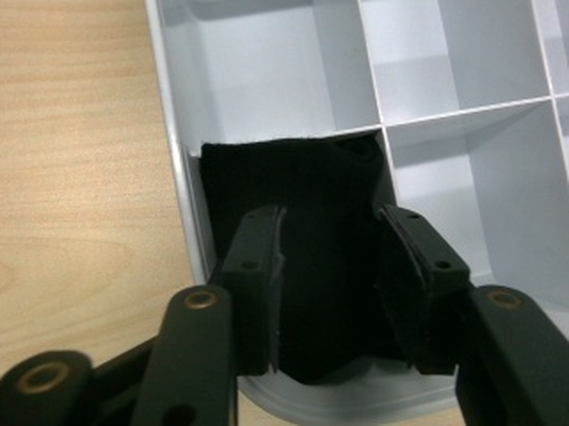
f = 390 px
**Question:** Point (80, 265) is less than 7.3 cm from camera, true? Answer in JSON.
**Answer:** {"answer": false}

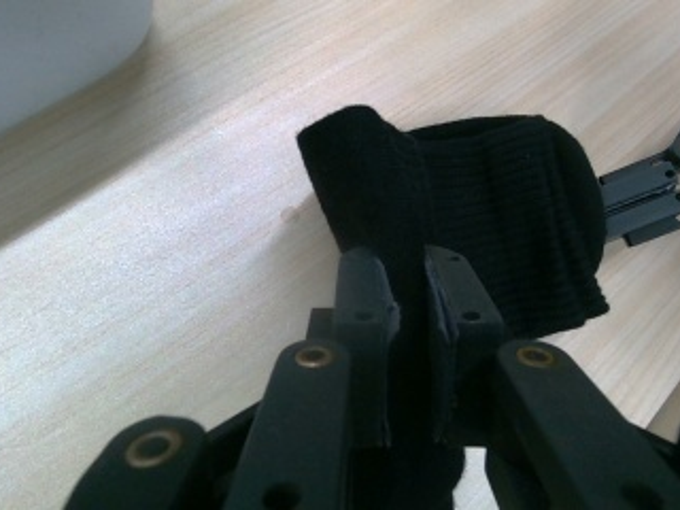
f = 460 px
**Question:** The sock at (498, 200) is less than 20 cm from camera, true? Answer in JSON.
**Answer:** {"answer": true}

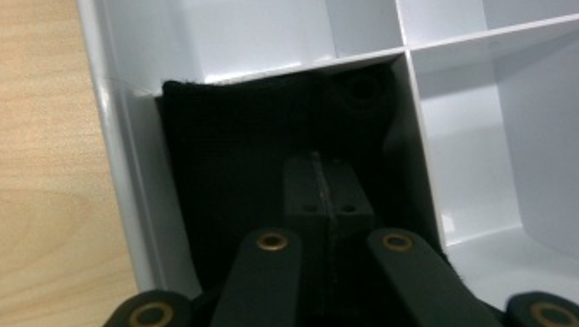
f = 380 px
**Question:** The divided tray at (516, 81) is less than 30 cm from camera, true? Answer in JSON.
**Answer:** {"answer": true}

